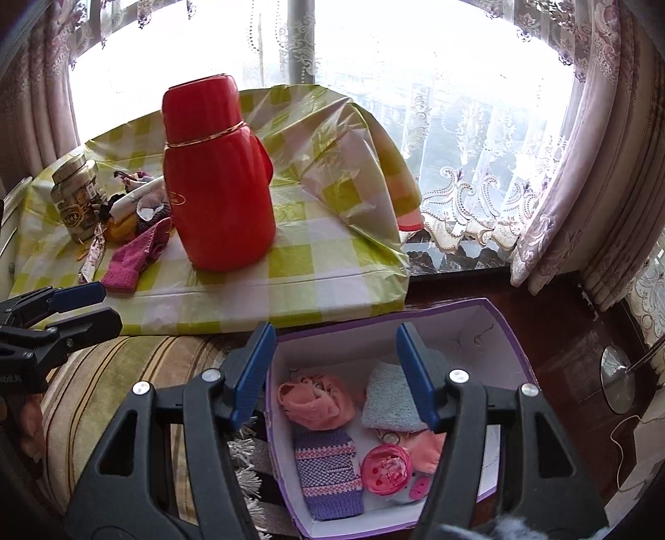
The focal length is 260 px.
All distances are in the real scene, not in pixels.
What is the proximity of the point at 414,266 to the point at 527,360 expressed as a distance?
826 mm

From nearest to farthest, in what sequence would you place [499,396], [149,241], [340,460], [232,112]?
[499,396] < [232,112] < [340,460] < [149,241]

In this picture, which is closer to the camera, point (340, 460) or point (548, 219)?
point (340, 460)

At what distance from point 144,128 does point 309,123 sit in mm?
538

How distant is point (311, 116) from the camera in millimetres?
435

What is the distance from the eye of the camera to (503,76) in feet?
1.694

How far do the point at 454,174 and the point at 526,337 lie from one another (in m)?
0.796

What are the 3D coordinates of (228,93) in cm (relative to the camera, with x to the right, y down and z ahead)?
(-10.9, -16.6, 20.4)

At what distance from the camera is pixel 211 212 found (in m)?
0.246

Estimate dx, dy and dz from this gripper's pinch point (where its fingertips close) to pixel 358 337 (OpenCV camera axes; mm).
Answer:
(27, 66, 188)

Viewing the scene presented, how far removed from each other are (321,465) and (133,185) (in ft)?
1.884

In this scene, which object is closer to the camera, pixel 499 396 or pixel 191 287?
pixel 499 396

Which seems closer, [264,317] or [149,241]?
[264,317]

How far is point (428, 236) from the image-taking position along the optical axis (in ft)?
3.582

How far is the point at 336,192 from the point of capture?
1.265 feet

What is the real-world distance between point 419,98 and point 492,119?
0.289 metres

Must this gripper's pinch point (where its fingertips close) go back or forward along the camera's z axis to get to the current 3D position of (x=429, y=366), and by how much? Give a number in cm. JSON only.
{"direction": "back", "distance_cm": 4.8}

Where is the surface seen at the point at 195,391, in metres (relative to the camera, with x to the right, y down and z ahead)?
(-0.044, 0.042, 0.064)

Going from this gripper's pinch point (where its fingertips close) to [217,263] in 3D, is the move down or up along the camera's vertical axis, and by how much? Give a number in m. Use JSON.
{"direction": "up", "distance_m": 0.029}

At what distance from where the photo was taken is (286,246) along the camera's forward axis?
0.344 meters

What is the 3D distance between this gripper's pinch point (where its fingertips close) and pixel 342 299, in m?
0.156

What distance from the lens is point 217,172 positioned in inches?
8.95

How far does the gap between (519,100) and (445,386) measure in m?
0.956

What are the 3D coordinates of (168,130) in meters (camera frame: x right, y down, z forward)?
(-0.178, -0.135, 0.202)

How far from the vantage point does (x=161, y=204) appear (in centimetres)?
35.4

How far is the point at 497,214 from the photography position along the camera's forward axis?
941mm

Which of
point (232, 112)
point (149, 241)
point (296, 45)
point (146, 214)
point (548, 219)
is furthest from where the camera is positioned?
point (548, 219)
